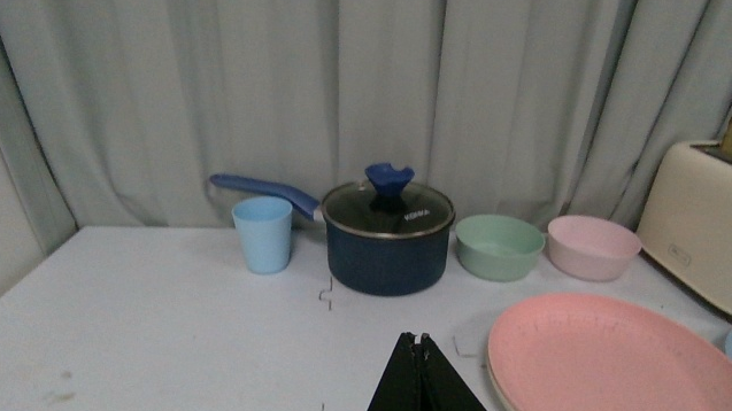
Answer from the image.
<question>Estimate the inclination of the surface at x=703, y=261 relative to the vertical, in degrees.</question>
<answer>2°.</answer>
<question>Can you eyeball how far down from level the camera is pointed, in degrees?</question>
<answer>25°.</answer>
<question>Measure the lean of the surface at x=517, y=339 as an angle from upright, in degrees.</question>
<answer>61°.</answer>
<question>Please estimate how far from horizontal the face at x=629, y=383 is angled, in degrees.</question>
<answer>1°.</answer>
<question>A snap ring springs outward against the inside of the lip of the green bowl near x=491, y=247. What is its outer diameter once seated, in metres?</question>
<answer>0.11 metres.</answer>
